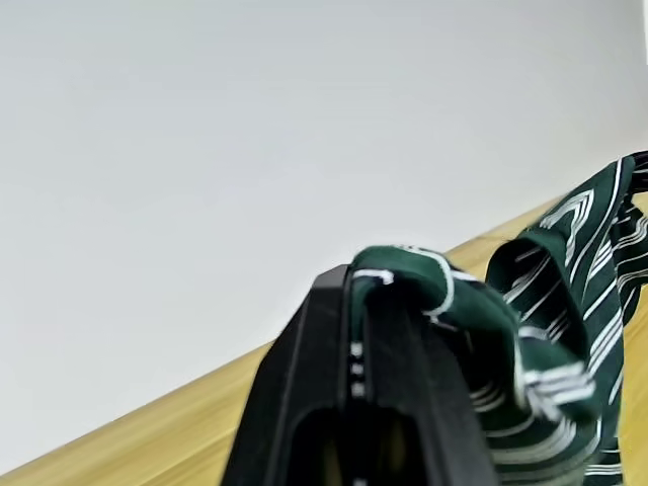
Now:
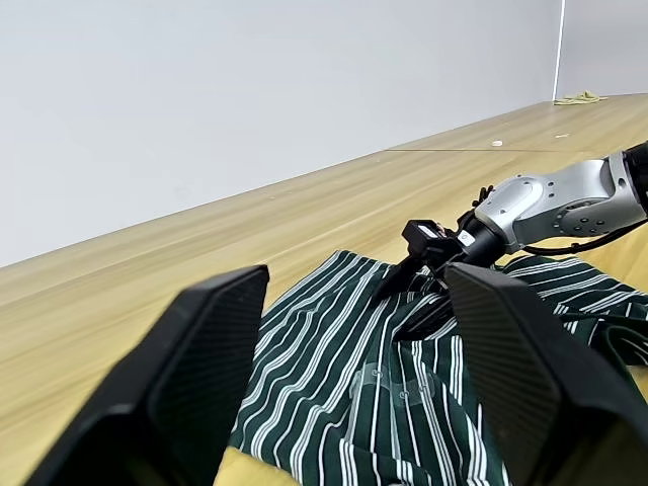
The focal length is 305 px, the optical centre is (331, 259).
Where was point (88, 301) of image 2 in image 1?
out of view
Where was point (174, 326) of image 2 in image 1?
on the gripper
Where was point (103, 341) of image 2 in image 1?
out of view
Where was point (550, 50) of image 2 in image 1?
out of view
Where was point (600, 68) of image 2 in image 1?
out of view
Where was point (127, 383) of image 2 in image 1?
on the gripper
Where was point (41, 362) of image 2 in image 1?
out of view
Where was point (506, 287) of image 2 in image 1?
on the gripper
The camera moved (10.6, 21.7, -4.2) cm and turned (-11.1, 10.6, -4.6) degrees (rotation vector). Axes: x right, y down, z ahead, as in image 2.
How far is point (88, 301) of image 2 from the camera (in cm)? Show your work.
Same point in image 1: out of view, so can't triangulate
Depth ≈ 41.5 cm
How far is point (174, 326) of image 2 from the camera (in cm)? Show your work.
Same point in image 1: it moves with the camera, so can't triangulate
Depth ≈ 6.0 cm
